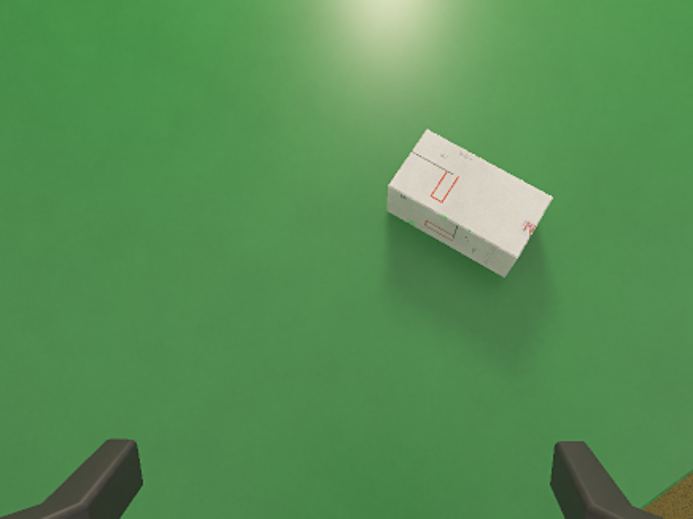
Tell me the distance from the camera to the spot at pixel column 323, row 129. Reply in plain English.
I'd say 35.9 cm.

Is the box at column 466, row 202 more than 70 cm from where the picture was taken?
No.

Say the depth of the spot at pixel column 530, row 230. Reply in plain English.
The spot at pixel column 530, row 230 sits about 29.1 cm away.

what depth is the spot at pixel column 612, row 21 at
Reply in plain English.
Somewhere near 37.8 cm.

How far do you reckon the spot at pixel column 126, row 399 is from the box at column 466, row 202? Reply in plain English.
They're about 21.4 cm apart.

Guess how far the spot at pixel column 290, row 316 is from the lens. Reply in plain English.
About 31.6 cm from the camera.

